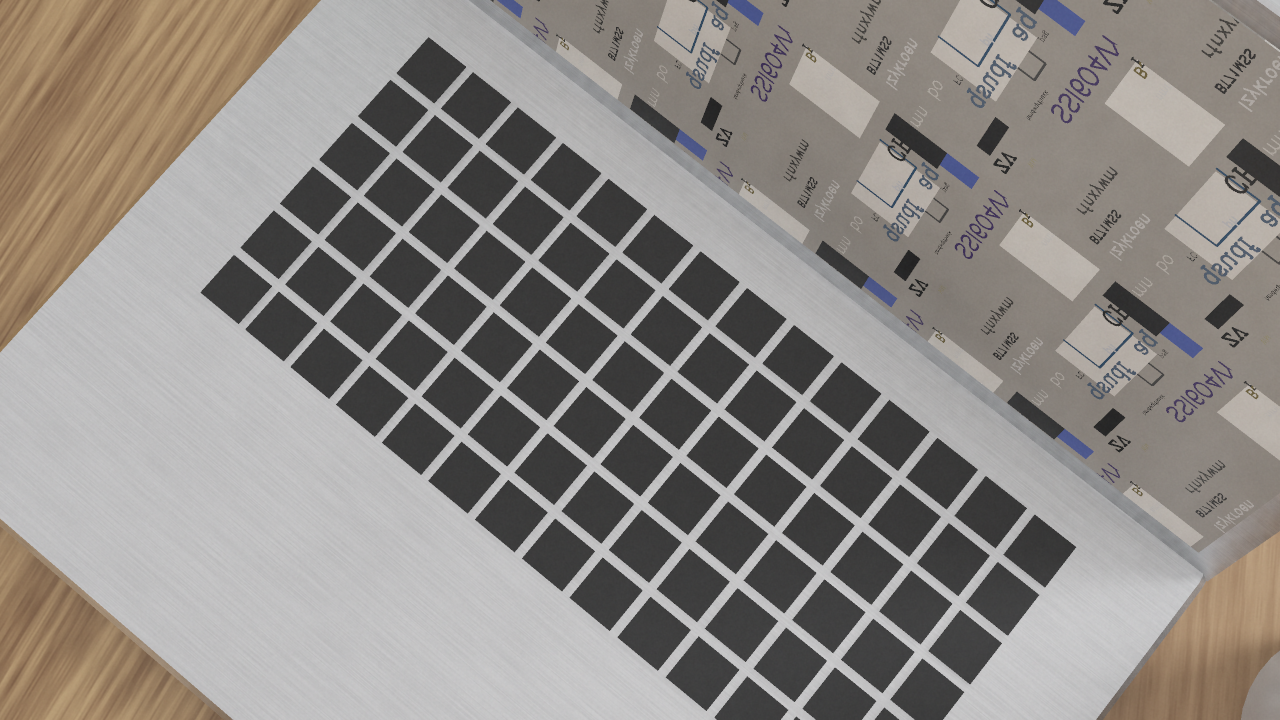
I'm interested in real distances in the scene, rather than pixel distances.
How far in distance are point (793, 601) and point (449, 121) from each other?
18.9 centimetres

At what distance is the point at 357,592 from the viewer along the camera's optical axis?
0.59 m

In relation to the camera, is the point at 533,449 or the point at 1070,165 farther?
the point at 533,449

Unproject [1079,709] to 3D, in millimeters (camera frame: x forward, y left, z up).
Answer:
(584, -133, -106)

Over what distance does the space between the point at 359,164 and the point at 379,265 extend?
0.03 metres

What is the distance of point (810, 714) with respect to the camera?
58.3 centimetres

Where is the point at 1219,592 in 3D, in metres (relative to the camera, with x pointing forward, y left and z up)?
(0.604, -0.182, -0.073)

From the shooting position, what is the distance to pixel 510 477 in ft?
1.96

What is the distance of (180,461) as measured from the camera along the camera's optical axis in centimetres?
59.9

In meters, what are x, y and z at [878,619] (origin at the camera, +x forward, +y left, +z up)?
(0.590, -0.073, -0.079)

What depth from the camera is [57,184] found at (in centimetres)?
63.1

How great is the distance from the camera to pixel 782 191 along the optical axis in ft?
1.94

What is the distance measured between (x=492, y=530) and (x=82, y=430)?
0.434ft

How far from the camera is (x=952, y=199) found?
0.54m

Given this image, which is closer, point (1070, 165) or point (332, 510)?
point (1070, 165)

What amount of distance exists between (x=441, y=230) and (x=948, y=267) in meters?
0.16

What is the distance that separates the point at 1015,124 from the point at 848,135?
0.205 ft

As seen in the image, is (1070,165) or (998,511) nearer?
(1070,165)

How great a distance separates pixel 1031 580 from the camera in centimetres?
59.2

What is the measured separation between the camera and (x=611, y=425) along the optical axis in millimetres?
601

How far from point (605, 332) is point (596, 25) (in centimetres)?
9.5
